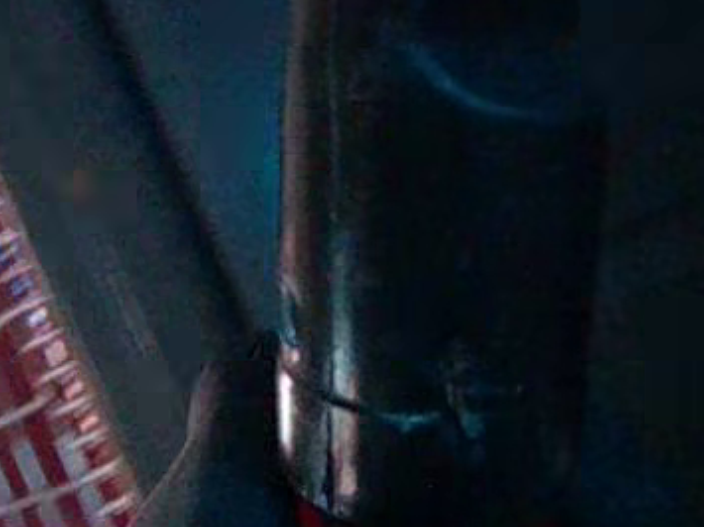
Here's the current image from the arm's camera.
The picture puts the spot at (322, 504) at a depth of 6 cm.
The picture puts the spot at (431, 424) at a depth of 6 cm.
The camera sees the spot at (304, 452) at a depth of 6 cm.
